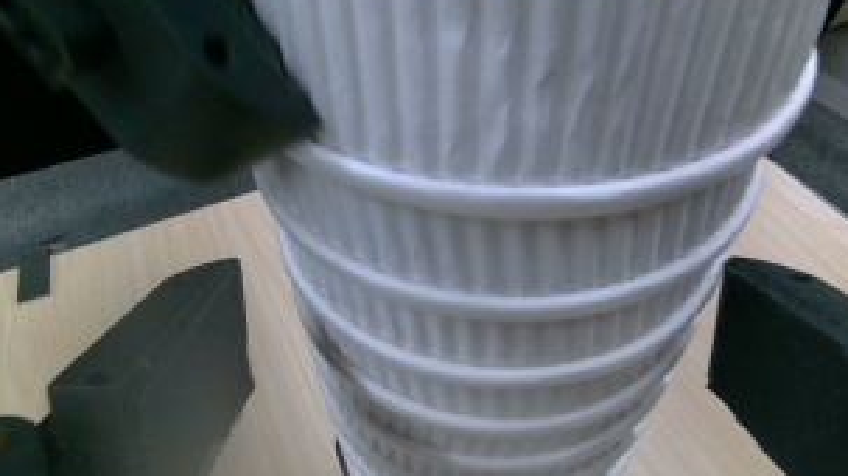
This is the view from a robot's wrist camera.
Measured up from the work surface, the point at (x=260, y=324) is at 0.0 centimeters.
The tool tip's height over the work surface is 22.5 centimeters.
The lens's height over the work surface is 31.4 centimeters.
